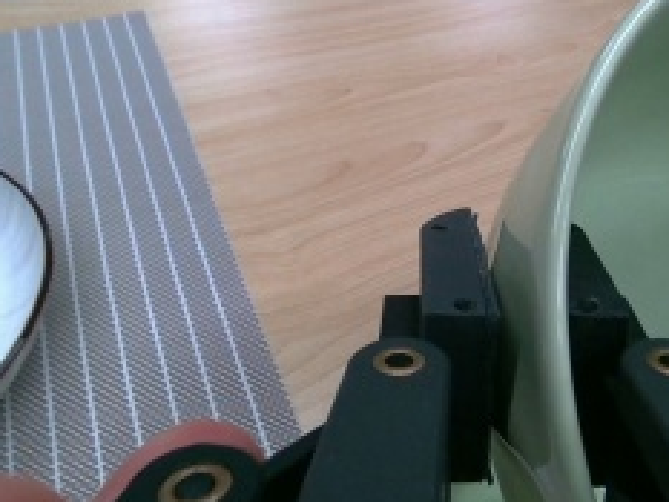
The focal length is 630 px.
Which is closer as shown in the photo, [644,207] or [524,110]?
[644,207]

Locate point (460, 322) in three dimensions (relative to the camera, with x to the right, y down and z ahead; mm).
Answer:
(16, 9, 77)

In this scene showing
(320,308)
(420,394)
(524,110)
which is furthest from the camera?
(524,110)

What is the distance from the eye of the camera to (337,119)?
0.347 metres

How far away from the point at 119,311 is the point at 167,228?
0.046 m

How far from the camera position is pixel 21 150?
0.335m

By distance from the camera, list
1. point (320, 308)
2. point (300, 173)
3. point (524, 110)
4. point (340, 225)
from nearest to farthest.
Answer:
point (320, 308) → point (340, 225) → point (300, 173) → point (524, 110)

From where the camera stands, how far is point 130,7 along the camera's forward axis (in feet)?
1.434

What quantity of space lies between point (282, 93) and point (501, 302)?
0.984 feet

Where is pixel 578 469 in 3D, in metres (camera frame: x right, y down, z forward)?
(0.027, 0.024, 0.067)

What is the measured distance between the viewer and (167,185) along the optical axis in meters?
0.314

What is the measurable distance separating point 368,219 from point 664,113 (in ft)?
0.606

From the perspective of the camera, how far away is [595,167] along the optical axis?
4.99 inches

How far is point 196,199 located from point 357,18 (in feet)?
0.643

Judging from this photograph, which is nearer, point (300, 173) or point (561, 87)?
point (300, 173)

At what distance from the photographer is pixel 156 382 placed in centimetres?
24.1

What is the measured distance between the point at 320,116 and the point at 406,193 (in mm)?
78

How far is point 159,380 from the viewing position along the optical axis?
0.794ft

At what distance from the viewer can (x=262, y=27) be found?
41.8 centimetres

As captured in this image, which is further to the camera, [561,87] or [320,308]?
[561,87]

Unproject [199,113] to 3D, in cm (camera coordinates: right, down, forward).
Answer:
(-7.2, -7.5, 35.4)

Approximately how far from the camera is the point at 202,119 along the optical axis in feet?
1.147

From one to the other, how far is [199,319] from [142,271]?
38 millimetres
